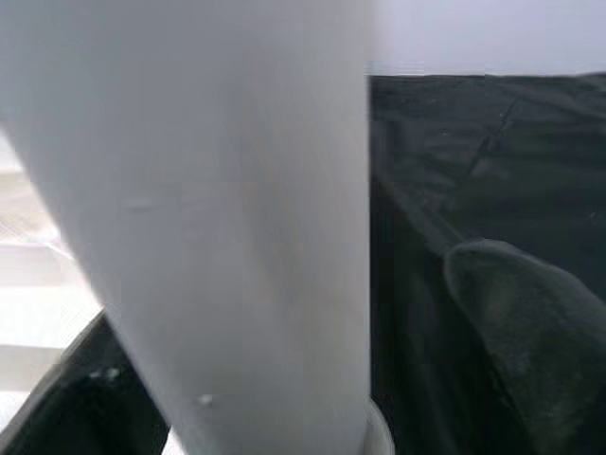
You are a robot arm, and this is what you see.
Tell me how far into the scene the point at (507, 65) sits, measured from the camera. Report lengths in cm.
44.1 cm

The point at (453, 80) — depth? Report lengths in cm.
45.5 cm

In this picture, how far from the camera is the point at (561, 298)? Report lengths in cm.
6.5 cm

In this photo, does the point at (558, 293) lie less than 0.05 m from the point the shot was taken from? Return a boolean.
false

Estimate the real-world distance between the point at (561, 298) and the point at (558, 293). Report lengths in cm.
0.1 cm

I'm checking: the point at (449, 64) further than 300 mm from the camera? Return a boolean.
true

